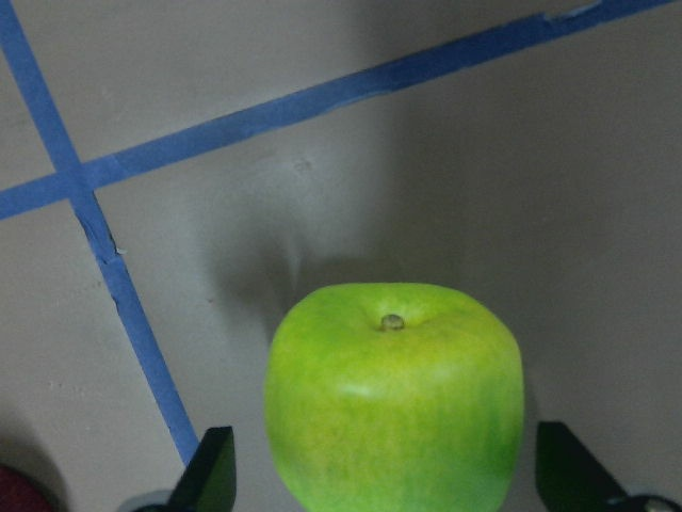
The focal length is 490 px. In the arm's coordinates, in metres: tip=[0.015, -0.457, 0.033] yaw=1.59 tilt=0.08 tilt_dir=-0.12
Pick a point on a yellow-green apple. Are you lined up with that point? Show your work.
Yellow-green apple: at (394, 395)
Going straight down, the gripper lands at: (382, 435)
Gap right in the image ~ 0.002 m
Gap up in the image ~ 0.030 m
Image right, in the arm's axes = (cos(yaw), sin(yaw)) = (cos(1.59), sin(1.59)) = (-0.019, 1.000)
Image up, in the arm's axes = (-sin(yaw), cos(yaw)) = (-1.000, -0.019)
Move = gap right * image right + gap up * image up = 0.002 * (-0.019, 1.000) + 0.030 * (-1.000, -0.019) = (-0.030, 0.001) m
New position = tip + move = (0.015, -0.457) + (-0.030, 0.001) = (-0.015, -0.456) m
Length of the move = sqrt((-0.030)**2 + 0.001**2) = 0.030 m
Lined up (within 0.02 m)? 0.030 >= 0.02, so no
